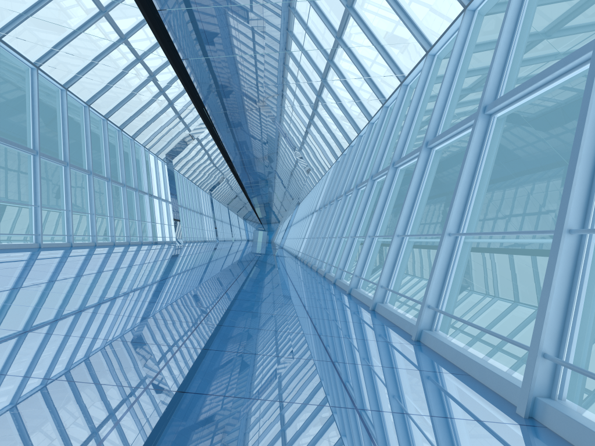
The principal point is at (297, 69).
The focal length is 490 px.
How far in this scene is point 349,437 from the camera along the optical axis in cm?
199

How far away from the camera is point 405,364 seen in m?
3.39

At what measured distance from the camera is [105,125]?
18846mm

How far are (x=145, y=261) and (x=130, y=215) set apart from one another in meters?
25.7

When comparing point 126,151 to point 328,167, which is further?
point 126,151

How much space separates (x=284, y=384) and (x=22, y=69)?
133ft

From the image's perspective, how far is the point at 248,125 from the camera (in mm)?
14122

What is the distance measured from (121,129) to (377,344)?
18418 mm

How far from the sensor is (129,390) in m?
2.29

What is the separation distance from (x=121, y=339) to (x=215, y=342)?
0.64 metres

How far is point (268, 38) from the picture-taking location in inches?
320

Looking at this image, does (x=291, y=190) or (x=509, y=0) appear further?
(x=291, y=190)

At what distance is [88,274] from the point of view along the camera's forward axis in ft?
23.1

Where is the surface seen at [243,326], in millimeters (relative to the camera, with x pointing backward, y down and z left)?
(-4234, 2207, 468)

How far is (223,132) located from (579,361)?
104ft

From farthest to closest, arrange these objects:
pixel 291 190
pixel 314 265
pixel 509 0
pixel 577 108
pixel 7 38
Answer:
pixel 577 108 > pixel 291 190 > pixel 314 265 > pixel 7 38 > pixel 509 0

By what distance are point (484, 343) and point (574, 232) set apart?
94.8ft

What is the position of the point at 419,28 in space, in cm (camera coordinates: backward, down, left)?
(-838, -71, -207)

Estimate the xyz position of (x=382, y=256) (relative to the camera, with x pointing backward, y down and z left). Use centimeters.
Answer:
(-1817, 690, -312)

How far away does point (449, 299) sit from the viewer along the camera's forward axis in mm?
23781

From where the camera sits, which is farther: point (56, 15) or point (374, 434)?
point (56, 15)

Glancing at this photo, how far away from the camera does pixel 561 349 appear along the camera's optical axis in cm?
261

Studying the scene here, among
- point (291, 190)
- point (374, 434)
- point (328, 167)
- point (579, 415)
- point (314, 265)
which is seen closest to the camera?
point (374, 434)
